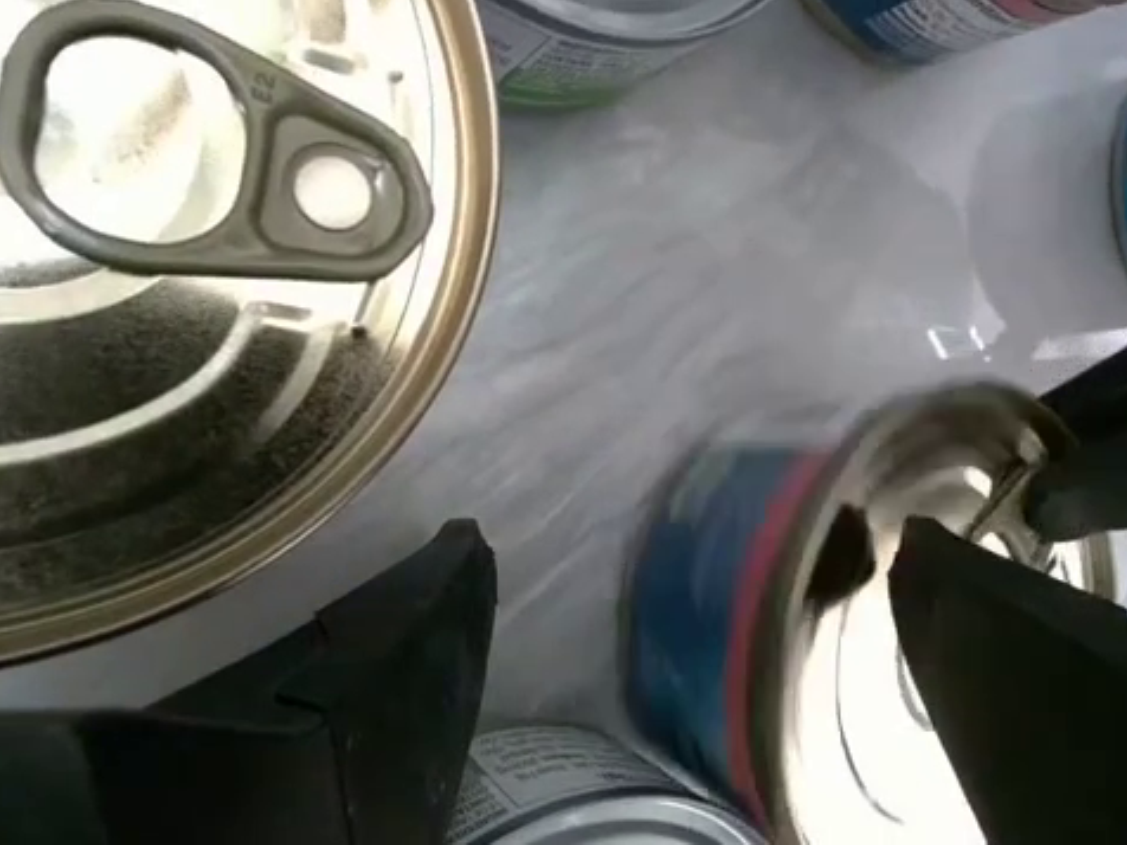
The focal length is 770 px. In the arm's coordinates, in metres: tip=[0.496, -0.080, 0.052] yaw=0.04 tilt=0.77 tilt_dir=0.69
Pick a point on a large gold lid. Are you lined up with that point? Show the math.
Large gold lid: at (140, 299)
Spot straight below the gripper: (582, 548)
Error right in the picture ≈ -0.069 m
Error up in the picture ≈ 0.025 m
Picture right, in the arm's axes = (cos(yaw), sin(yaw)) = (cos(0.04), sin(0.04)) = (0.999, 0.040)
Picture up, in the arm's axes = (-sin(yaw), cos(yaw)) = (-0.040, 0.999)
Move = error right · picture right + error up · picture up = -0.069 · (0.999, 0.040) + 0.025 · (-0.040, 0.999) = (-0.070, 0.022) m
Target = tip + move = (0.496, -0.080) + (-0.070, 0.022) = (0.426, -0.058) m
Length of the move = √((-0.070)² + 0.022²) = 0.073 m
Lined up (within 0.02 m)? 0.073 ≥ 0.02, so no
